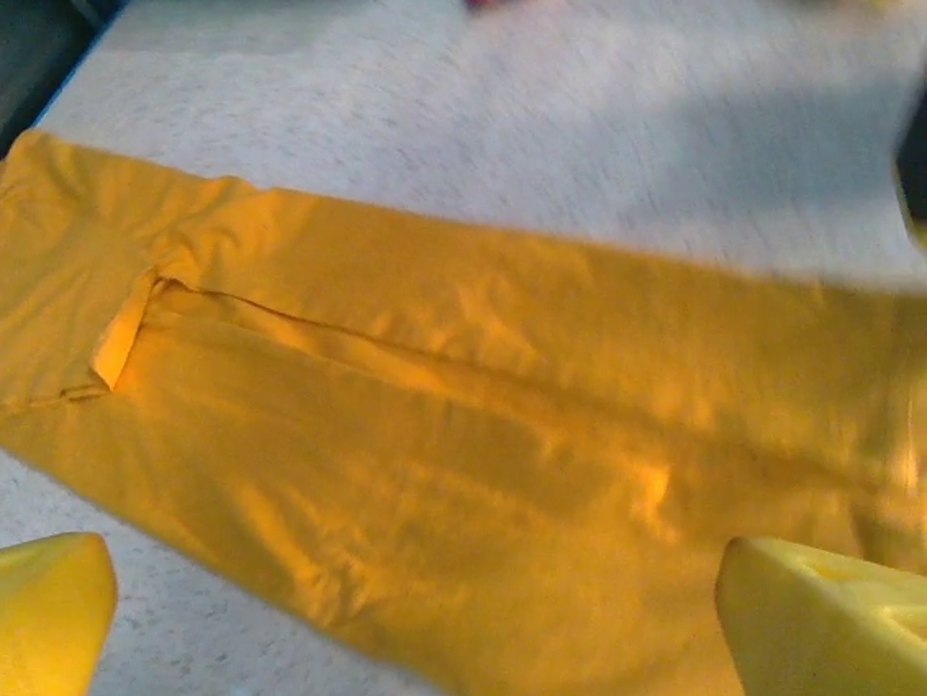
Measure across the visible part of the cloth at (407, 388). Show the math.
Actual size ≈ 22.6 cm
Edges: (360, 649), (439, 219)
Apparent size = √((439 − 360)² + (649 − 219)²) = 437 px
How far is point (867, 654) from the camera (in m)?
0.064
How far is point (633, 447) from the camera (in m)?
0.278
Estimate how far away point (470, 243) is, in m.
0.353
